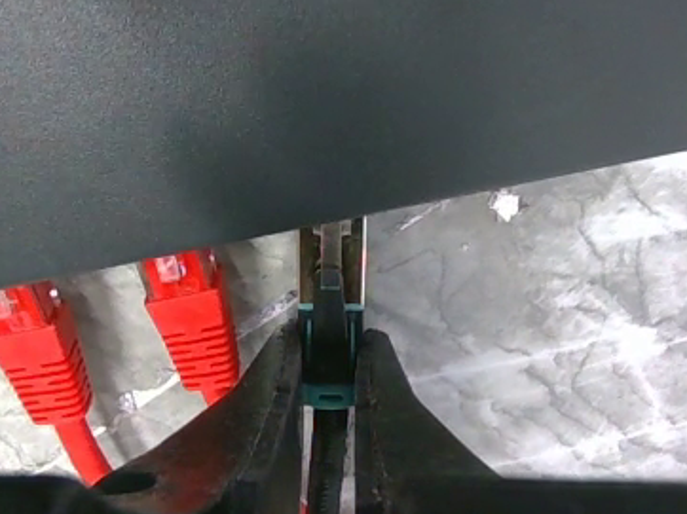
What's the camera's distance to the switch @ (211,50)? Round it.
about 10 cm
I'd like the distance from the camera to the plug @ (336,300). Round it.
about 13 cm
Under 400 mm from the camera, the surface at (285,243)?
yes
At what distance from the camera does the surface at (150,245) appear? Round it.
about 11 cm
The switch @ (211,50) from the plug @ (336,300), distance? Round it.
about 5 cm
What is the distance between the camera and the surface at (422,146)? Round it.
about 11 cm
